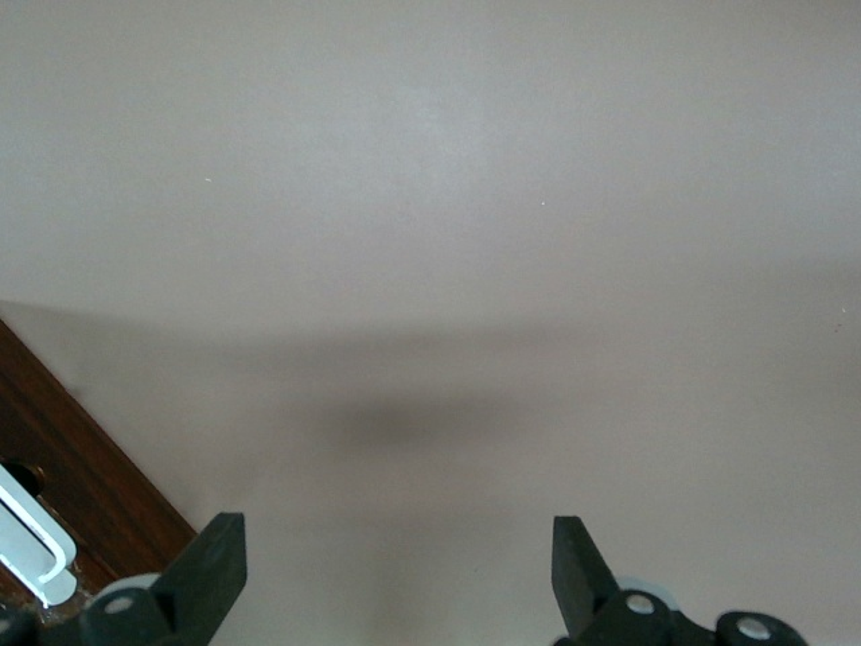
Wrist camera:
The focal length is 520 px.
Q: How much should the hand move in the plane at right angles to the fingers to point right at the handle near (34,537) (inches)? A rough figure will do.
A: left 12 and down 6
